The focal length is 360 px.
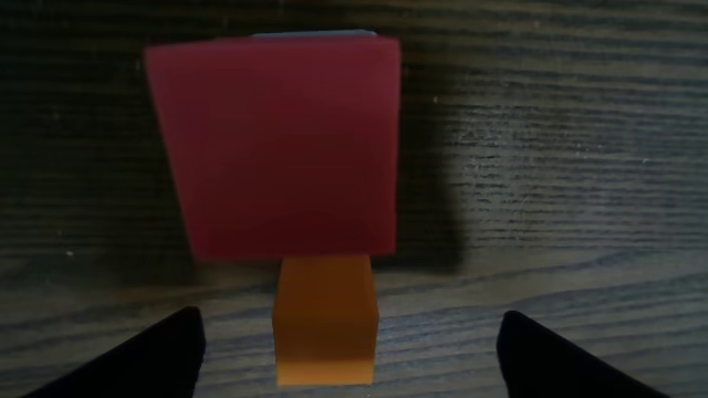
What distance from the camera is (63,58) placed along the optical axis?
8.1 cm

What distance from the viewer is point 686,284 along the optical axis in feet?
0.39

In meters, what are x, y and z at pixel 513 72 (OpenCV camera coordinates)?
(0.041, -0.031, 0.087)

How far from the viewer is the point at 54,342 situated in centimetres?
11.7

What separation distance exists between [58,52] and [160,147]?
0.03 meters

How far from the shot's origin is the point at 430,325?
0.398 feet

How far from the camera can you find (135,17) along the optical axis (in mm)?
78

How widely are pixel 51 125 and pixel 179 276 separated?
0.05 meters

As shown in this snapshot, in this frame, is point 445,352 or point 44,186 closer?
point 44,186

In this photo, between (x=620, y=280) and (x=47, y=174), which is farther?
(x=620, y=280)

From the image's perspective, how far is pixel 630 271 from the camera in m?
0.12

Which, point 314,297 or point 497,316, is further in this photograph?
point 497,316

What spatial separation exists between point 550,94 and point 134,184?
110 millimetres

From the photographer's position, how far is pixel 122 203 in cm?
9.7

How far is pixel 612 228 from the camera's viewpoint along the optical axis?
4.25 inches

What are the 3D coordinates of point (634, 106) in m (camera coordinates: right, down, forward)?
(0.075, -0.024, 0.092)

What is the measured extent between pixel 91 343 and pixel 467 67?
0.14 meters

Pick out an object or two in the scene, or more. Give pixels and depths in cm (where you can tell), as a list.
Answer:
- red cube (277,144)
- orange cube (324,331): 8.4 cm
- bench (575,166): 9.8 cm
